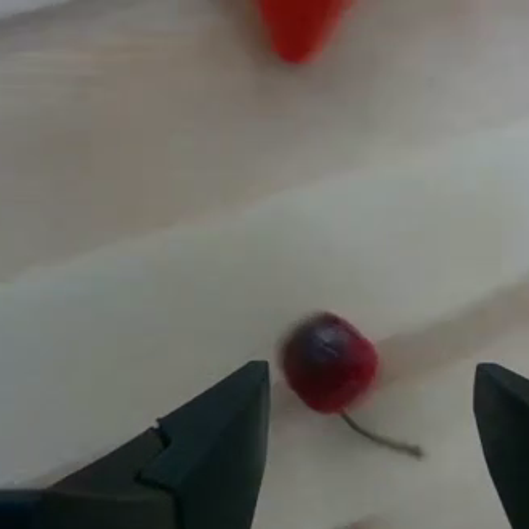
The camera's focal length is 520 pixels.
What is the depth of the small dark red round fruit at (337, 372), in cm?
12.0
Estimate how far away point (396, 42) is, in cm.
13.2
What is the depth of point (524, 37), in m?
0.141
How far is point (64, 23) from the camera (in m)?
0.112
